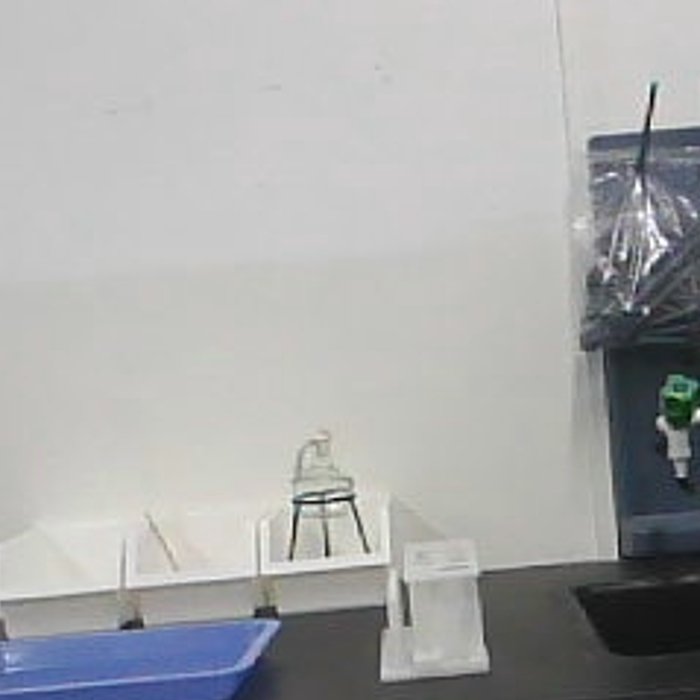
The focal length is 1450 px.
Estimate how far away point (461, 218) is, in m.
1.867
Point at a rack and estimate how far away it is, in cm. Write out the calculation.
Location: (434, 616)
Edge pixels: (391, 610), (481, 610)
Apparent size = 481 - 391 = 90 px
Physical size ≈ 8.7 cm
Depth = focal length × physical size / apparent size = 1450 × 8.7 / 90 = 140.2 cm
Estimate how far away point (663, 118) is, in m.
1.866
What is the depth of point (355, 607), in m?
1.714
